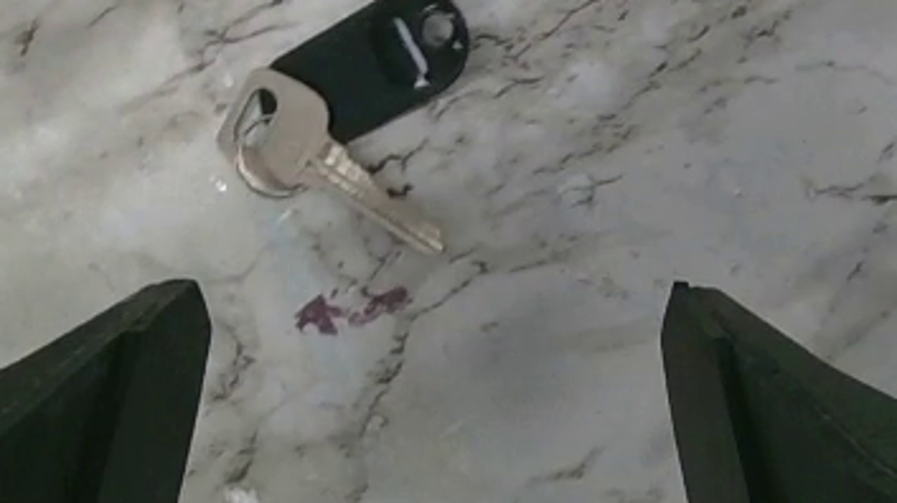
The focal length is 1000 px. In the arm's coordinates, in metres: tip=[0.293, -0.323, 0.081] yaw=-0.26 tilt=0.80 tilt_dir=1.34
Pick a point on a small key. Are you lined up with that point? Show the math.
Small key: at (280, 151)
Going straight down, the gripper lands at: (455, 249)
Gap right in the picture: about -0.036 m
Gap up in the picture: about 0.020 m
Picture right, in the arm's axes = (cos(yaw), sin(yaw)) = (cos(-0.26), sin(-0.26)) = (0.966, -0.257)
Picture up, in the arm's axes = (-sin(yaw), cos(yaw)) = (0.257, 0.966)
Move = gap right * picture right + gap up * picture up = -0.036 * (0.966, -0.257) + 0.020 * (0.257, 0.966) = (-0.030, 0.029) m
Goal = tip + move = (0.293, -0.323) + (-0.030, 0.029) = (0.263, -0.294) m
Distance to move = sqrt((-0.030)^2 + 0.029^2) = 0.042 m
Lined up (within 0.02 m)? 0.042 >= 0.02, so no
